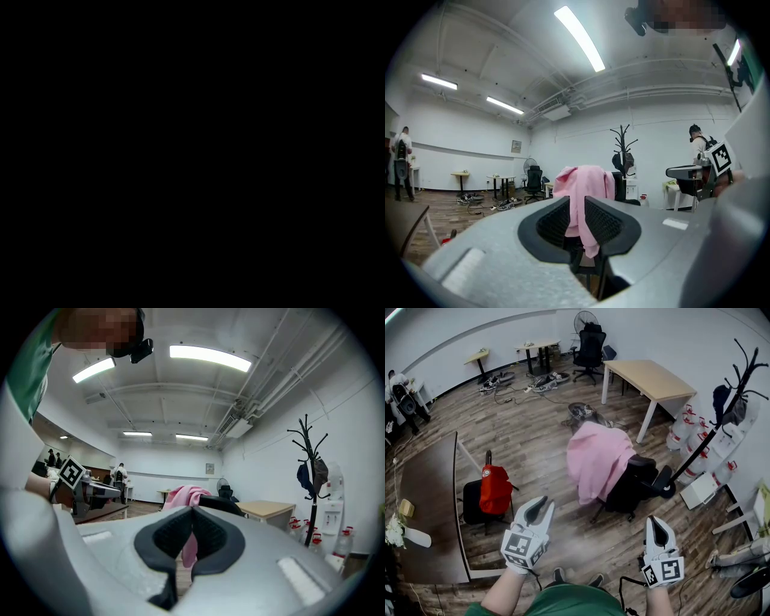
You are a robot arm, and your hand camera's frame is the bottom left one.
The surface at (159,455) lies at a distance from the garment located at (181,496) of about 15.5 feet.
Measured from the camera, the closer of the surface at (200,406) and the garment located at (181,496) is the garment located at (181,496).
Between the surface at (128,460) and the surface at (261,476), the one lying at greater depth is the surface at (128,460).
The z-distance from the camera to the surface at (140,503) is 12.8 feet.
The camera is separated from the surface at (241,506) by 5.2 feet.
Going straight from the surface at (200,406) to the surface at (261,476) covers 9.5 feet.
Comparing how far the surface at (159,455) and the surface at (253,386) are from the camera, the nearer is the surface at (253,386).
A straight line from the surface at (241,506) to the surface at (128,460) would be 18.1 feet long.
